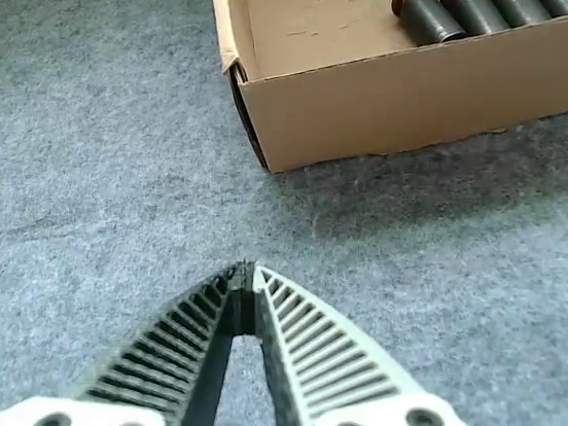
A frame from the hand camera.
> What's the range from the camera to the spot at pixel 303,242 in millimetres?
That's 178 mm.
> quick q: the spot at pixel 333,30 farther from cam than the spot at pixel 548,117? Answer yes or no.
Yes
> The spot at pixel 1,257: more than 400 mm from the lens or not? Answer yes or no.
No
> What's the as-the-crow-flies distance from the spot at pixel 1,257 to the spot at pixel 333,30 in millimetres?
Just about 177 mm.
